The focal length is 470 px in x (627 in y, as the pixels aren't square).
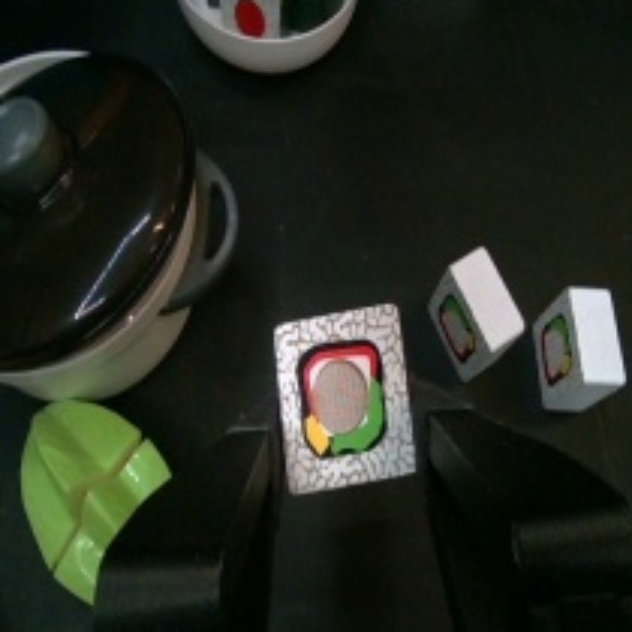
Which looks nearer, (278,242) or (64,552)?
(64,552)

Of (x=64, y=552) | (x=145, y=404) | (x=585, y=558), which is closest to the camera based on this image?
(x=585, y=558)

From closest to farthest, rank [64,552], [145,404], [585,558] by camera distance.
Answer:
1. [585,558]
2. [64,552]
3. [145,404]

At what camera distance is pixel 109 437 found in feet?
0.605

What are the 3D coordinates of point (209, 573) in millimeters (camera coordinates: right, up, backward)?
(-16, -29, -70)

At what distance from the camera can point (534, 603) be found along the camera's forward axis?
0.069m

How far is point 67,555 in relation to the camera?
0.172 metres

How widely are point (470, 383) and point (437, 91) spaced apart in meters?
0.141

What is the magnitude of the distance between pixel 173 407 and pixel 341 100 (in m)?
0.166

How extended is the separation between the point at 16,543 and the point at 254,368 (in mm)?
118

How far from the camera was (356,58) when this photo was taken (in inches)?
11.66

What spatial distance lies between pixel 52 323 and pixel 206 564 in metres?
0.121

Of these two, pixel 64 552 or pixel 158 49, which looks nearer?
pixel 64 552

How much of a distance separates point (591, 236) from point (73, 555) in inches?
11.23

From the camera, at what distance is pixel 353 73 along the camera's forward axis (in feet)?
0.960

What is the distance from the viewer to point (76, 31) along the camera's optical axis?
29.1 cm

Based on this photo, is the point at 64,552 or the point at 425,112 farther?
the point at 425,112

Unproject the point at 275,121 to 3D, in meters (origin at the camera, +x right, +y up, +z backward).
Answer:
(-0.024, 0.085, -0.279)

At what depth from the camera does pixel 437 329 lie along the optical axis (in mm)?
245

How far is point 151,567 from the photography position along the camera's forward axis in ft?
0.232

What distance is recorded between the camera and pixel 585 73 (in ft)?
0.999

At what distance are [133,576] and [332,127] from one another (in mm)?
241

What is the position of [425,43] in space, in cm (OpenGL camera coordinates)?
(7.1, 13.2, -30.3)
